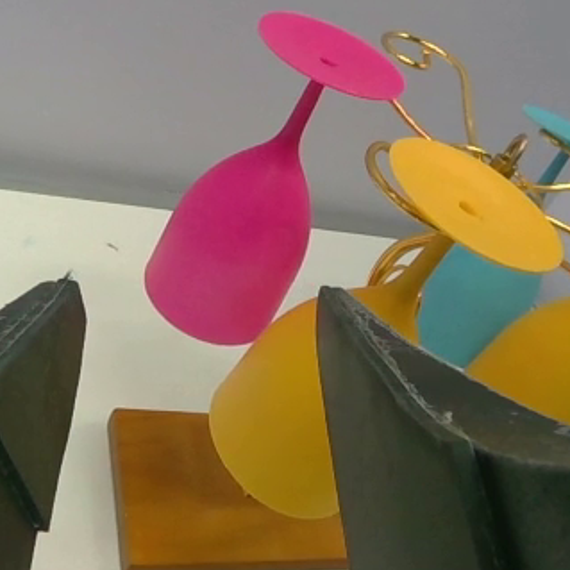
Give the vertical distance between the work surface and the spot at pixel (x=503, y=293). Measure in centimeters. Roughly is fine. 23 cm
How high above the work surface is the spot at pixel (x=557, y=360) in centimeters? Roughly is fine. 24 cm
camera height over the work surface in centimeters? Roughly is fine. 45 cm
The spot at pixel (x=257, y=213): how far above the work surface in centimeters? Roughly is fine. 26 cm
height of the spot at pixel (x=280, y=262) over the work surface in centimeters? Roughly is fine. 24 cm
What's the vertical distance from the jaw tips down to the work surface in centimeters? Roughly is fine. 35 cm
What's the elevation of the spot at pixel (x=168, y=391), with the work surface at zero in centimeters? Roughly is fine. 0 cm
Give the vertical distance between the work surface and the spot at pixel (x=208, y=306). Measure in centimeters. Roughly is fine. 20 cm
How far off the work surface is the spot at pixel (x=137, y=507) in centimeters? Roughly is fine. 2 cm
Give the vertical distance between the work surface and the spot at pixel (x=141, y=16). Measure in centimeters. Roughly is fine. 20 cm
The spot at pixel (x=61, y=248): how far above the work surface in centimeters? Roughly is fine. 0 cm
